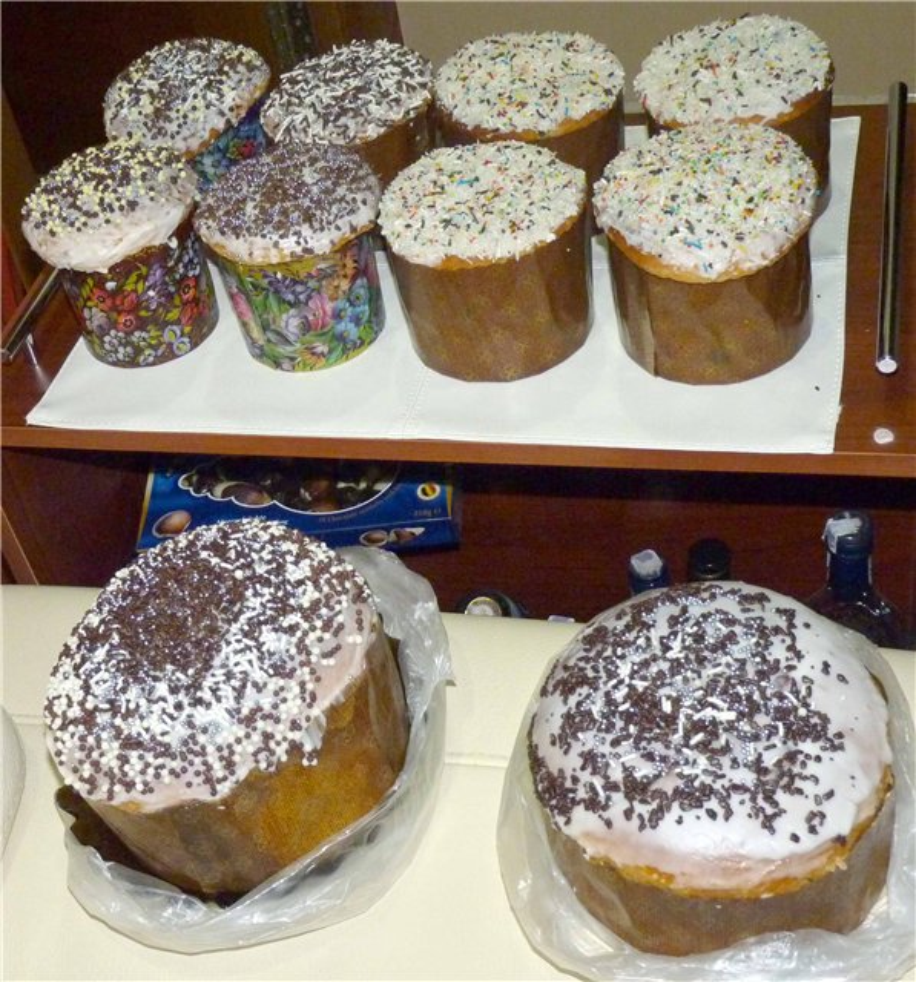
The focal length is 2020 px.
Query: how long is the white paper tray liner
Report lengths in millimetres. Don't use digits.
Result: Four hundred seventy-one millimetres.
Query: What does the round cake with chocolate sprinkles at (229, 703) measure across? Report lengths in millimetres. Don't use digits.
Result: One hundred eighty-four millimetres.
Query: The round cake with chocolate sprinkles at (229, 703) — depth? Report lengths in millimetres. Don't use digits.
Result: One thousand forty-two millimetres.
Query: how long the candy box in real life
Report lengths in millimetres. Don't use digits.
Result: Two hundred twenty-six millimetres.
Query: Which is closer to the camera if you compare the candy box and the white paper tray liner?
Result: The white paper tray liner.
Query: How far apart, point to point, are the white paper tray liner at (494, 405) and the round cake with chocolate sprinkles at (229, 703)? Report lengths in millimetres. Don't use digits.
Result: Two hundred forty-one millimetres.
